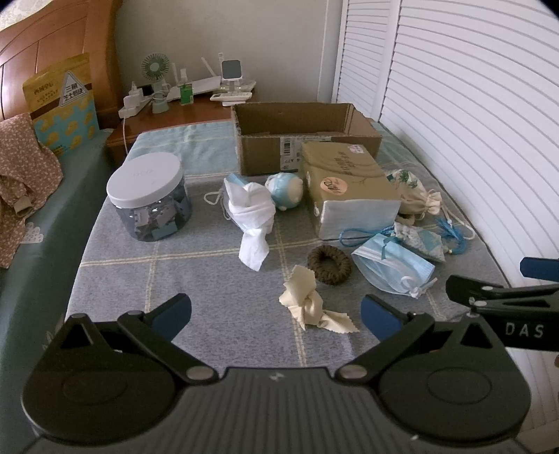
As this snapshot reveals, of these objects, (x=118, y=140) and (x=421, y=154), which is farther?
(x=118, y=140)

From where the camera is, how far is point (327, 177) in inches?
11.15

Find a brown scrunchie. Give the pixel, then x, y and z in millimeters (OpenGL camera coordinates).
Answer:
(330, 263), at (57, -31, -271)

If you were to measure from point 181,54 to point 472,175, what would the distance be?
3.357 ft

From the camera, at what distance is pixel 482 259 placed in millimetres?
279

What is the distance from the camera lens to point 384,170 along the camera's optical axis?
1.331 ft

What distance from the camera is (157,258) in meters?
0.278

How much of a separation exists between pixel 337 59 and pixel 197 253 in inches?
38.35

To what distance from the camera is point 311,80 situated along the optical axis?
3.142 ft

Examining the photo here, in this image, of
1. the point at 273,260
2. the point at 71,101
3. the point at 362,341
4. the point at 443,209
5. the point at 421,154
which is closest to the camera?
the point at 362,341

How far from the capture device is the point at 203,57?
0.813 meters

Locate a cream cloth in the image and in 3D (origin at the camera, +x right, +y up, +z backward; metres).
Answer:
(309, 307), at (0.028, -0.063, -0.218)

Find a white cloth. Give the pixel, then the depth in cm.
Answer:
(253, 217), 26.6 cm

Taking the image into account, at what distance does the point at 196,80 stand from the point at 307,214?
0.883 meters

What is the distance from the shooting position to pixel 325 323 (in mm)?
224

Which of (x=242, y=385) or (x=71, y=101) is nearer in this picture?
(x=242, y=385)

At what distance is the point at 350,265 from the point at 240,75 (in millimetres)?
730

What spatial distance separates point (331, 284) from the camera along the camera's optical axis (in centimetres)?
25.4

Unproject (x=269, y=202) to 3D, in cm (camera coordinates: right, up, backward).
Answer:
(-0.8, 3.4, -27.7)

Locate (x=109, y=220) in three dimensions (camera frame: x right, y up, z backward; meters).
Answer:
(-0.241, 0.020, -0.319)

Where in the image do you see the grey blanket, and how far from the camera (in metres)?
(115, 251), 0.282 metres
